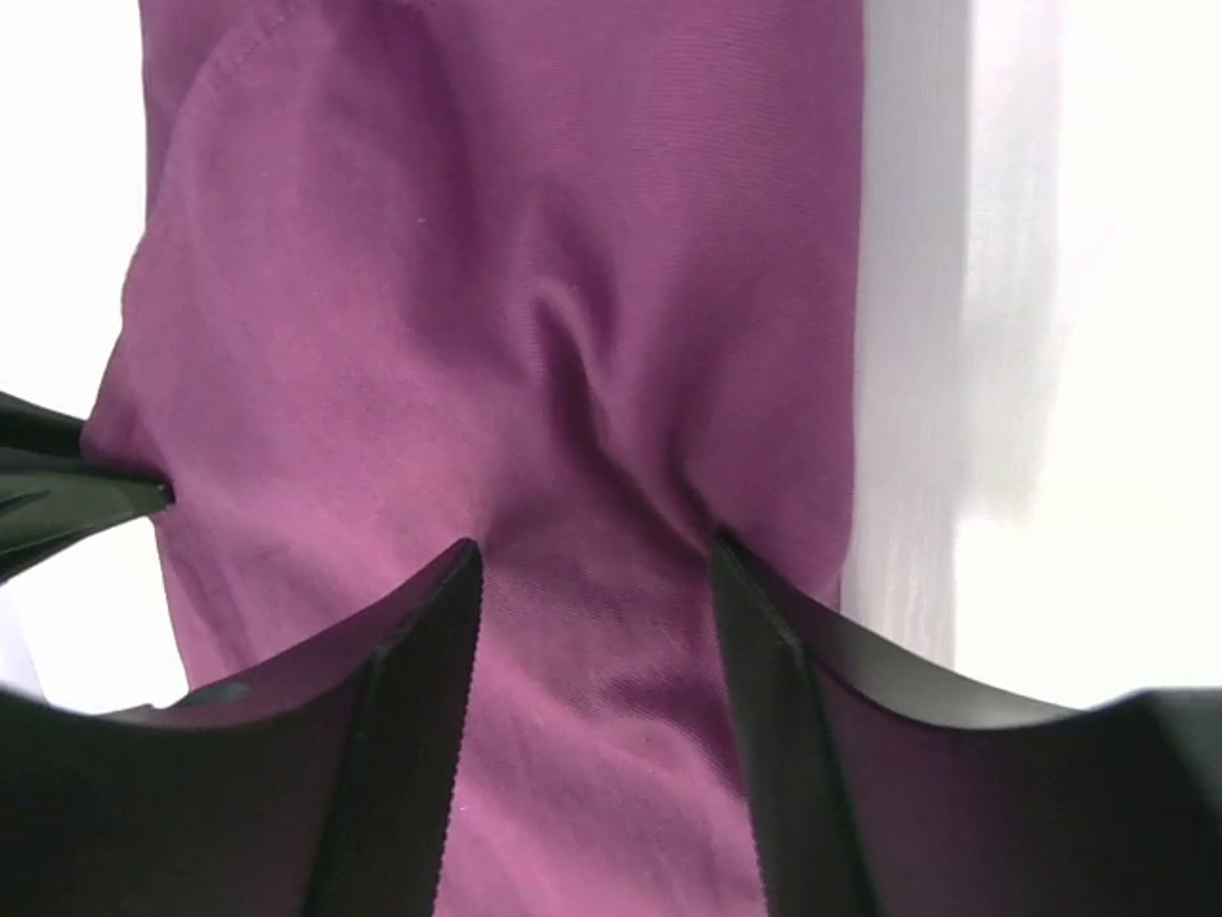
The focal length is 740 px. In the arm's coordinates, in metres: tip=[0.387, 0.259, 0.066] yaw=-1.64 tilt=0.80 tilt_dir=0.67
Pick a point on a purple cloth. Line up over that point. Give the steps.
Purple cloth: at (493, 272)
Going straight down, the gripper lands at: (608, 549)
Gap right in the picture ≈ -0.027 m
Gap up in the picture ≈ 0.055 m
Picture right, in the arm's axes = (cos(yaw), sin(yaw)) = (cos(-1.64), sin(-1.64)) = (-0.069, -0.998)
Picture up, in the arm's axes = (-sin(yaw), cos(yaw)) = (0.998, -0.069)
Move = gap right × picture right + gap up × picture up = -0.027 × (-0.069, -0.998) + 0.055 × (0.998, -0.069) = (0.057, 0.023) m
Goal = tip + move = (0.387, 0.259) + (0.057, 0.023) = (0.444, 0.282) m
Distance to move = √(0.057² + 0.023²) = 0.061 m
Lined up already (within 0.02 m)? 0.061 ≥ 0.02, so no
